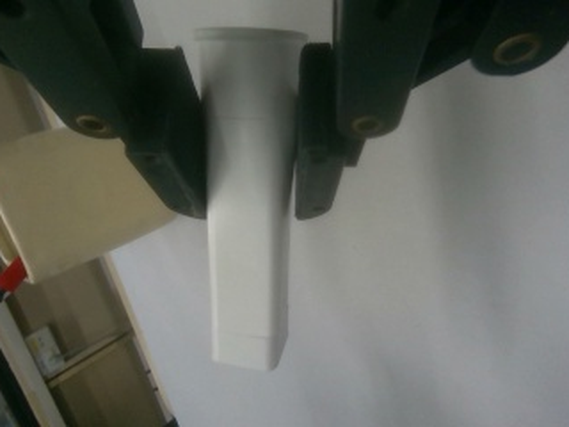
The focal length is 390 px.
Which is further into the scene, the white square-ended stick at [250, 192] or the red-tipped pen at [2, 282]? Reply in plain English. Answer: The red-tipped pen sits farther back.
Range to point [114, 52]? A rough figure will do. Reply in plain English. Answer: About 2 inches from the camera.
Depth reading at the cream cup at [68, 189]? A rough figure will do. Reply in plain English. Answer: Somewhere near 9 inches.
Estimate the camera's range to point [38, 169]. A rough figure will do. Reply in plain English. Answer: Depth: 8 inches.
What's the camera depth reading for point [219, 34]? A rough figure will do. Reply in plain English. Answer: I'd estimate 3 inches.
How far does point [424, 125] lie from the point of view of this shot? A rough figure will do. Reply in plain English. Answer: Roughly 6 inches.
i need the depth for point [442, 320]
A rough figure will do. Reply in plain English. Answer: Approximately 7 inches.
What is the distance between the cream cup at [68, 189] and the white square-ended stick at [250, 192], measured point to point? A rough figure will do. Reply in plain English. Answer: Estimated: 7 inches.
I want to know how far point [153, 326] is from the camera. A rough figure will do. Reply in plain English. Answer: The depth is 17 inches.
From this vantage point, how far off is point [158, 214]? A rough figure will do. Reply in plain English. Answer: Point [158, 214] sits about 11 inches away.
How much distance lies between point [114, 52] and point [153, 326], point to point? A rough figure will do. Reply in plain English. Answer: Around 17 inches.
